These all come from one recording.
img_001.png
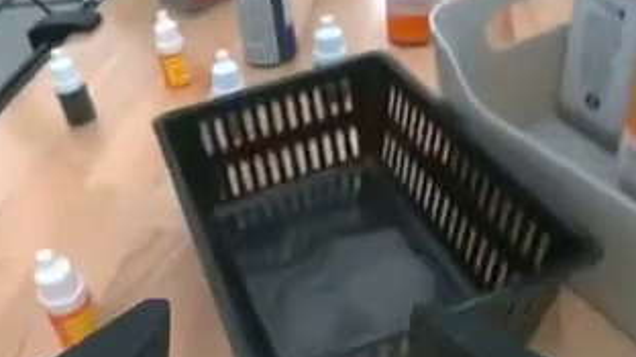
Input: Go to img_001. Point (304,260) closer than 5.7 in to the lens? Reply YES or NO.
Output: NO
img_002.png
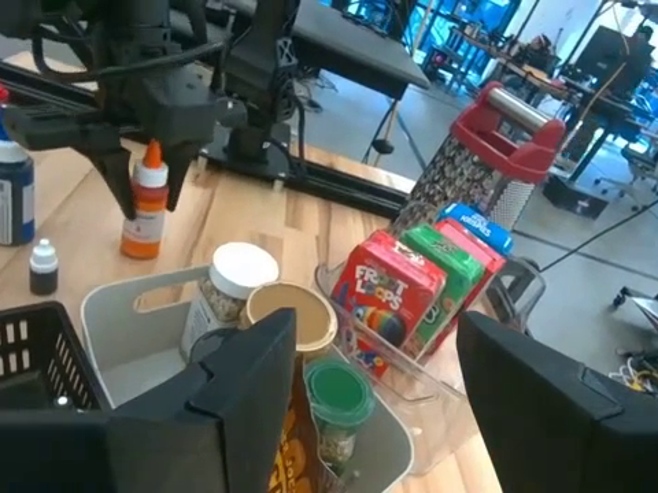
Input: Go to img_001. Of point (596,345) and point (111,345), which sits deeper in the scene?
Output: point (596,345)
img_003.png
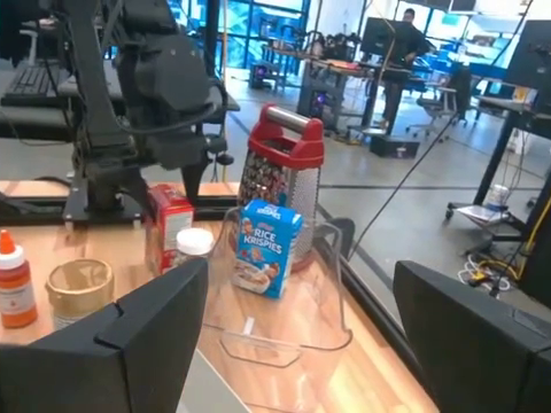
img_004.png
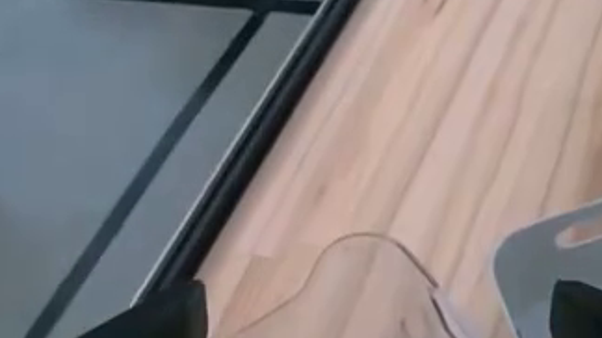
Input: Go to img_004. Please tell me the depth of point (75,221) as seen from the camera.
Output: about 71.8 in
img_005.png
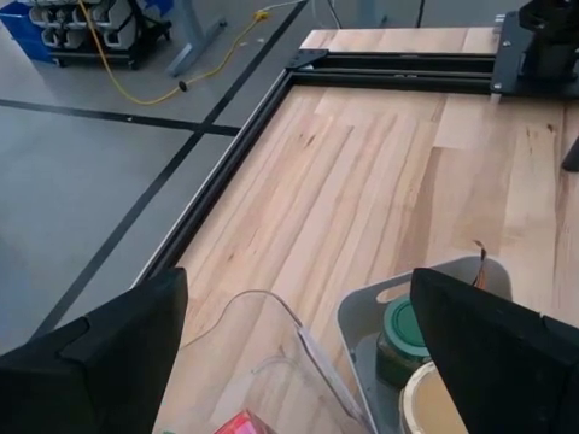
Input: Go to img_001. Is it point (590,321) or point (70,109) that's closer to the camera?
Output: point (590,321)
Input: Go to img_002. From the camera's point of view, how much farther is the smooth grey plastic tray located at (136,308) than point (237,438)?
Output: about 9.6 in
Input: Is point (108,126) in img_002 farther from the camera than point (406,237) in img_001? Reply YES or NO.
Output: YES
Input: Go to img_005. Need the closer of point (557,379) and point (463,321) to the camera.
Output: point (557,379)
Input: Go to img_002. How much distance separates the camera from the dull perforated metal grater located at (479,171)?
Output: about 19.4 in
